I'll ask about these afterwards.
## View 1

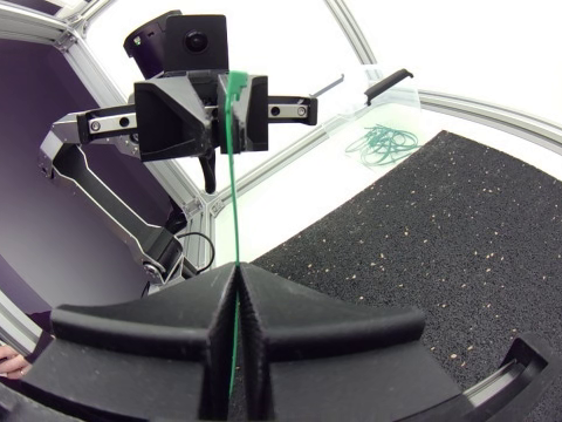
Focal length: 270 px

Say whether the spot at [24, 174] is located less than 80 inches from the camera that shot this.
Yes
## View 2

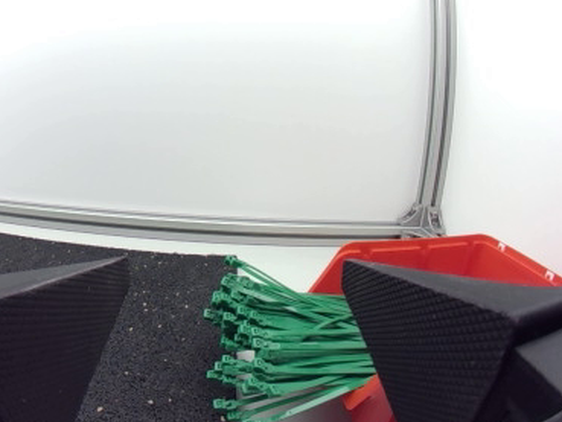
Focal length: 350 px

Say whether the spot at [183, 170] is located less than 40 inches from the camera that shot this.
Yes
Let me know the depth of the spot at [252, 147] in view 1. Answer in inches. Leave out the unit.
6.3
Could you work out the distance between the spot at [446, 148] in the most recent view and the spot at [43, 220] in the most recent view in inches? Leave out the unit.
31.3
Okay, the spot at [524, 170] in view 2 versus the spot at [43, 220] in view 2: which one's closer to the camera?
spot at [524, 170] in view 2
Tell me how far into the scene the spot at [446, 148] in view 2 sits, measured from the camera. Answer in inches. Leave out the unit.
23.9
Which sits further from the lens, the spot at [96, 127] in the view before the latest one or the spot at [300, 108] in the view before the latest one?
spot at [300, 108] in the view before the latest one
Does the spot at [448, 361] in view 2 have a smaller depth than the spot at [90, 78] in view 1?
Yes
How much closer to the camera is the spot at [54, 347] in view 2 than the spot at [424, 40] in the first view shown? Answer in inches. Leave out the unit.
16.8
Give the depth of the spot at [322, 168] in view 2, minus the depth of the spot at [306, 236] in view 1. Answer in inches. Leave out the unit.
5.9
